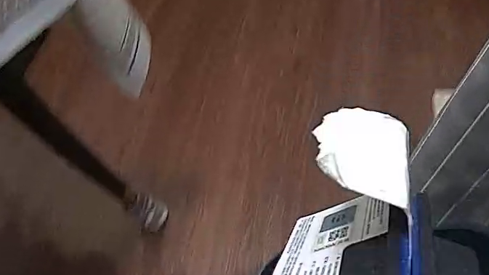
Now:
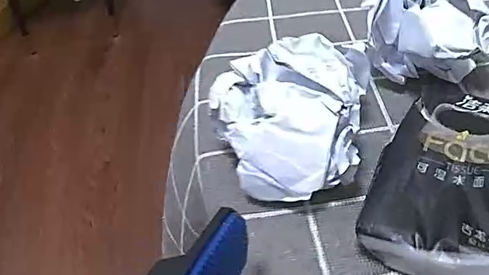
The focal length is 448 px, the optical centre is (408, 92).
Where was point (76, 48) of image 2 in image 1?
out of view
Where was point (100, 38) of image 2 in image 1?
out of view
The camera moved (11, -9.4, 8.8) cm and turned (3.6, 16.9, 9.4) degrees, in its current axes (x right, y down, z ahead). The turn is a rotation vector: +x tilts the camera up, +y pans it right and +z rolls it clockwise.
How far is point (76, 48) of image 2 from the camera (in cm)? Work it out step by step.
Same point in image 1: out of view, so can't triangulate
Depth by eye ≈ 102.4 cm
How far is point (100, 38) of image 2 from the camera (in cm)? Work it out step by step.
Same point in image 1: out of view, so can't triangulate
Depth by eye ≈ 107.4 cm
